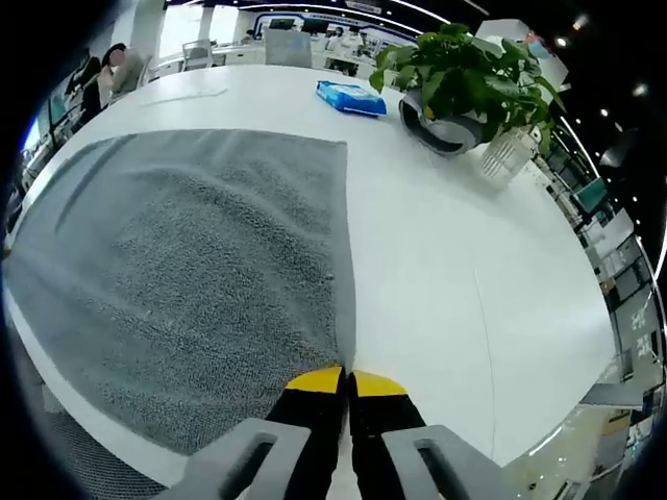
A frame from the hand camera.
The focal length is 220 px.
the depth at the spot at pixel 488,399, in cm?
Depth: 12.4cm.

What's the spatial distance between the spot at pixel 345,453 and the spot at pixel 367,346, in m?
Roughly 0.069m in a straight line.

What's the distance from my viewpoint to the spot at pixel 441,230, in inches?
Maybe 8.4in.

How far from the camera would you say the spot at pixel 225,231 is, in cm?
Looks like 13.8cm.

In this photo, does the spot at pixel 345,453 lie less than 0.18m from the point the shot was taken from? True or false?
True

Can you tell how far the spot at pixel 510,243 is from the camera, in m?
Approximately 0.255m.

